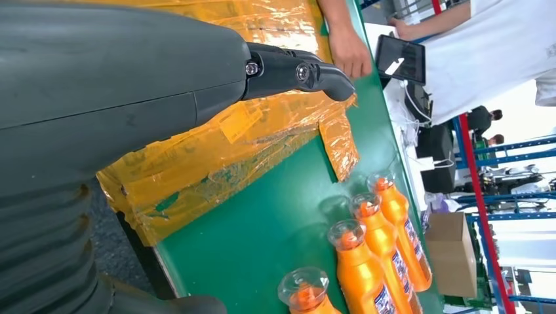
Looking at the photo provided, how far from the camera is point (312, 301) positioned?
1.051 feet

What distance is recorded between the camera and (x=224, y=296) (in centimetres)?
28.9
